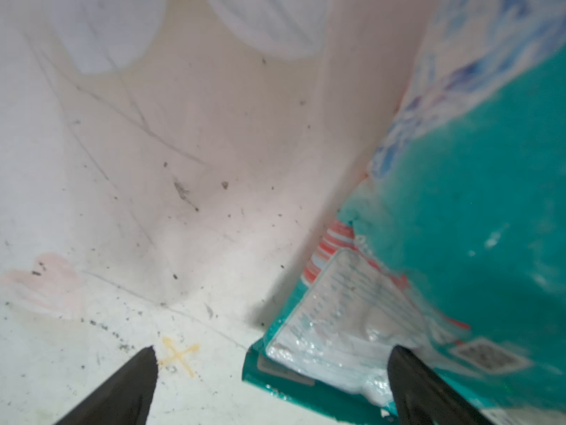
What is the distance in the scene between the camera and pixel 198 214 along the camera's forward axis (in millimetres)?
94

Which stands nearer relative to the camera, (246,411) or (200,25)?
(200,25)

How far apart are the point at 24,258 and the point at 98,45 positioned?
88 millimetres

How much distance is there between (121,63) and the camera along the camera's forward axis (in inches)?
3.04

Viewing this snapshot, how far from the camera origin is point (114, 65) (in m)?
0.077

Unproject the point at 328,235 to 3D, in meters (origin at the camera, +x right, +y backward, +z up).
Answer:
(0.017, -0.093, -0.009)

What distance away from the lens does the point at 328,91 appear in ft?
0.270

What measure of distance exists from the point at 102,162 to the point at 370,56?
0.100 m

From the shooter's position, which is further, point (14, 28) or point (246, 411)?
point (246, 411)

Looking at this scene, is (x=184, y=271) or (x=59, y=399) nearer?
(x=184, y=271)

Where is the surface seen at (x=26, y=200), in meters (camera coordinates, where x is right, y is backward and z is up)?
(-0.101, -0.089, 0.004)

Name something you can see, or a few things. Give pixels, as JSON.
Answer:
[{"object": "packet", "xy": [490, 220]}]

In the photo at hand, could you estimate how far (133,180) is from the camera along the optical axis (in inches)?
3.48

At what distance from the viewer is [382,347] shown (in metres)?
0.089

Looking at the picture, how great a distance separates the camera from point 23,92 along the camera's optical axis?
78 millimetres

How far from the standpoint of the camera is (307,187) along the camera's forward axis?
92 mm

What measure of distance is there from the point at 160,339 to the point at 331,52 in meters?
0.134
